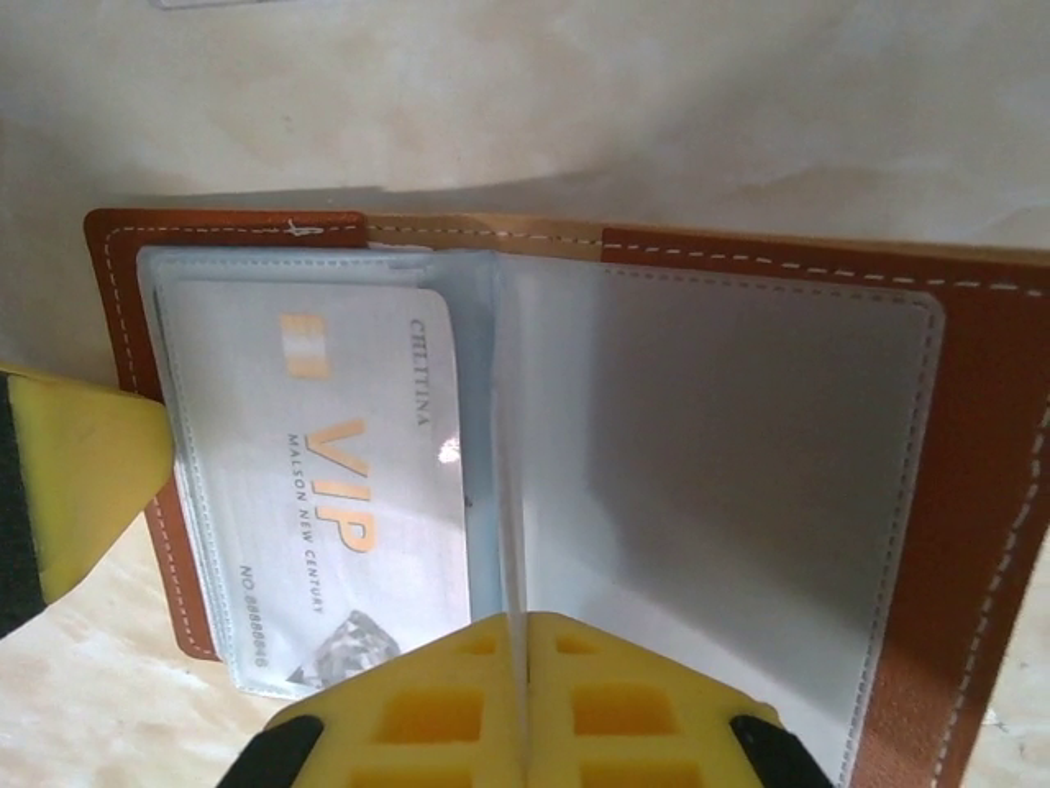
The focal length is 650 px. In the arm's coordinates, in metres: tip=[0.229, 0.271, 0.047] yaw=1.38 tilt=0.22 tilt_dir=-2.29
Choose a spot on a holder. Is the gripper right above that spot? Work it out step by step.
Holder: at (986, 493)
Where the gripper would land: (561, 524)
Offset right in the image ≈ 0.070 m
Offset up in the image ≈ 0.016 m
Image right, in the arm's axes = (cos(yaw), sin(yaw)) = (cos(1.38), sin(1.38)) = (0.190, 0.982)
Image up, in the arm's axes = (-sin(yaw), cos(yaw)) = (-0.982, 0.190)
Move = offset right * image right + offset up * image up = 0.070 * (0.190, 0.982) + 0.016 * (-0.982, 0.190) = (-0.002, 0.072) m
Target = tip + move = (0.229, 0.271) + (-0.002, 0.072) = (0.227, 0.343) m
Distance to move = sqrt((-0.002)^2 + 0.072^2) = 0.072 m
Lined up (within 0.02 m)? 0.072 >= 0.02, so no
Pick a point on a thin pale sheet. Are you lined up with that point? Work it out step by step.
Thin pale sheet: at (511, 493)
Where the gripper would land: (561, 524)
Offset right in the image ≈ -0.010 m
Offset up in the image ≈ 0.007 m
Image right, in the arm's axes = (cos(yaw), sin(yaw)) = (cos(1.38), sin(1.38)) = (0.190, 0.982)
Image up, in the arm's axes = (-sin(yaw), cos(yaw)) = (-0.982, 0.190)
Move = offset right * image right + offset up * image up = -0.010 * (0.190, 0.982) + 0.007 * (-0.982, 0.190) = (-0.009, -0.008) m
Target = tip + move = (0.229, 0.271) + (-0.009, -0.008) = (0.220, 0.263) m
Distance to move = sqrt((-0.009)^2 + (-0.008)^2) = 0.012 m
Lined up (within 0.02 m)? 0.012 < 0.02, so yes
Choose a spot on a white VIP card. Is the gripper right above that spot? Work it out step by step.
White VIP card: at (314, 493)
Where the gripper would land: (561, 524)
Offset right in the image ≈ -0.049 m
Offset up in the image ≈ 0.005 m
Image right, in the arm's axes = (cos(yaw), sin(yaw)) = (cos(1.38), sin(1.38)) = (0.190, 0.982)
Image up, in the arm's axes = (-sin(yaw), cos(yaw)) = (-0.982, 0.190)
Move = offset right * image right + offset up * image up = -0.049 * (0.190, 0.982) + 0.005 * (-0.982, 0.190) = (-0.014, -0.047) m
Target = tip + move = (0.229, 0.271) + (-0.014, -0.047) = (0.215, 0.224) m
Distance to move = sqrt((-0.014)^2 + (-0.047)^2) = 0.049 m
Lined up (within 0.02 m)? 0.049 >= 0.02, so no
